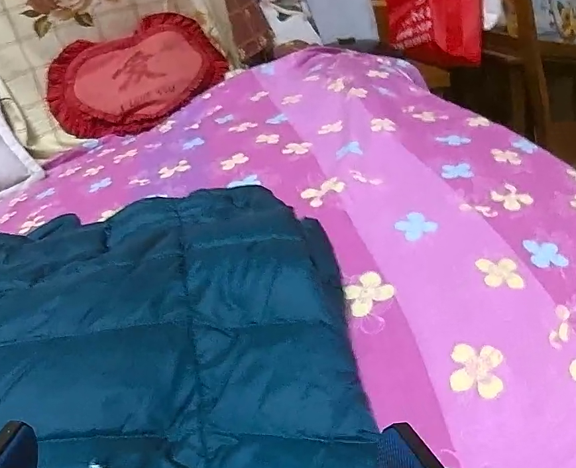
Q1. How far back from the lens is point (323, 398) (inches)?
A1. Roughly 5.8 in.

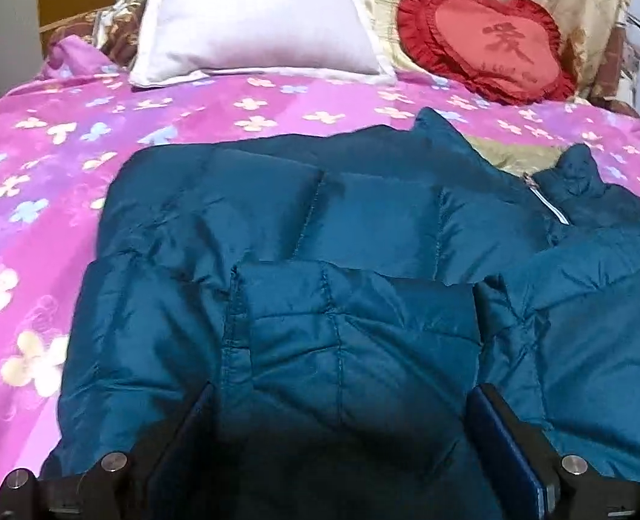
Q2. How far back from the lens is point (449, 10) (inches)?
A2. Roughly 26.0 in.

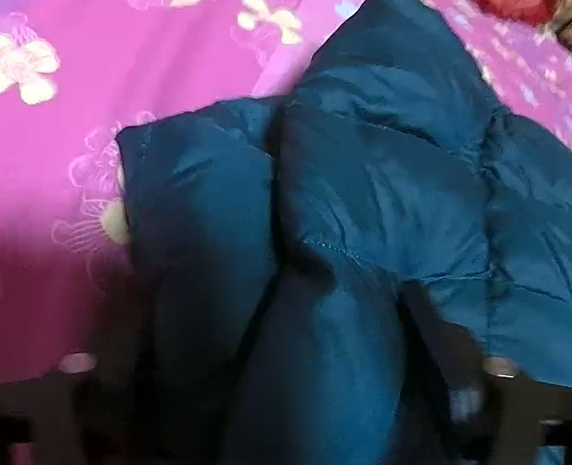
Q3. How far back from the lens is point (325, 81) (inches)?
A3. Roughly 5.4 in.

